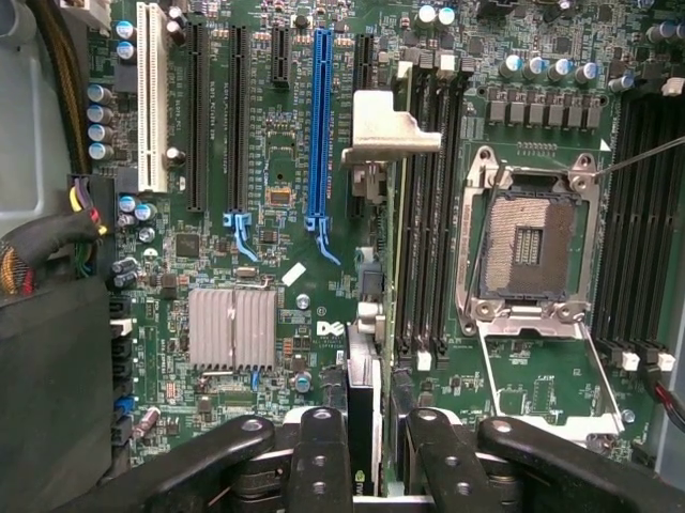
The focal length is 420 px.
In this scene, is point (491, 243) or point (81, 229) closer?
point (81, 229)

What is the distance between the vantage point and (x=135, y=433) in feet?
0.729

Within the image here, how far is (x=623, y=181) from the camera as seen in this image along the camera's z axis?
8.91 inches

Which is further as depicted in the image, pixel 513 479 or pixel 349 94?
pixel 349 94

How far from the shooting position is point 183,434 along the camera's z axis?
0.235m

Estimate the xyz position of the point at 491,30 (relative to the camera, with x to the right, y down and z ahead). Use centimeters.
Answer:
(7.7, -11.9, 21.5)

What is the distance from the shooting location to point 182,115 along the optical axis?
21.1 cm

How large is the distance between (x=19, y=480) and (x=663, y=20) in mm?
352

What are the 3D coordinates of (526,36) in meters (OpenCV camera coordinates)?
(0.096, -0.117, 0.216)

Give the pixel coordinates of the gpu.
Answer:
(364, 417)

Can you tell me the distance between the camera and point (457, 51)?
21.5 centimetres

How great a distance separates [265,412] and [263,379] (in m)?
0.019

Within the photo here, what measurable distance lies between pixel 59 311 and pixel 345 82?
0.165 m

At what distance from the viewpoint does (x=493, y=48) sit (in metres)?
0.216

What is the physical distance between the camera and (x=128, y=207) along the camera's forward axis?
0.681 feet

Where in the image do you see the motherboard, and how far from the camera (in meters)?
(267, 191), 0.219 meters

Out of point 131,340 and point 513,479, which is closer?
point 513,479

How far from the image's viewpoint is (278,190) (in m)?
0.219

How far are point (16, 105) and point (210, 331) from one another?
130 millimetres
